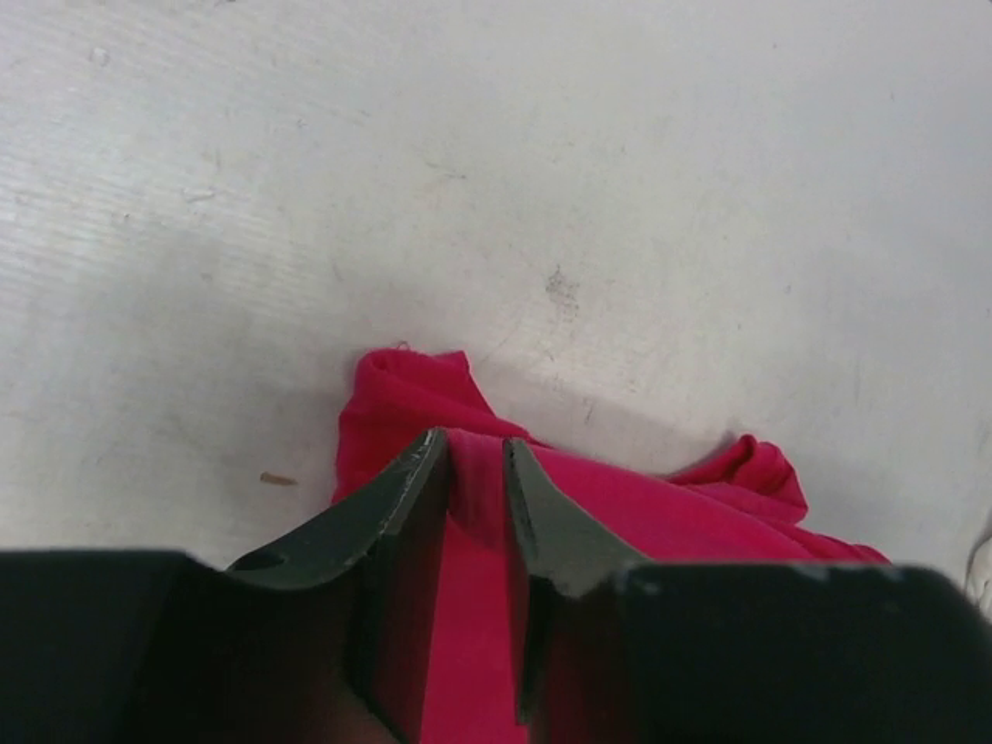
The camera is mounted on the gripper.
The remaining forward travel before the fingers are even with the red cloth @ (428, 391) is 50 mm.
Measured sideways from the fingers, the position of the red cloth @ (428, 391) is 18 mm left.
